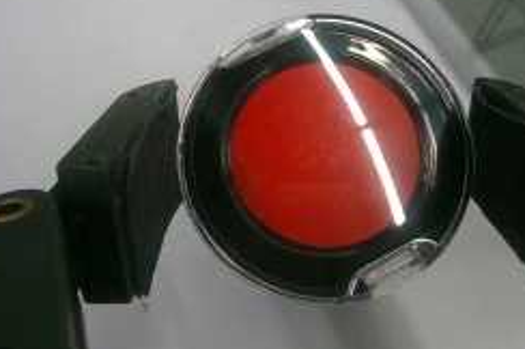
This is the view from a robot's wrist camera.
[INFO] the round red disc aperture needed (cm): 3.6
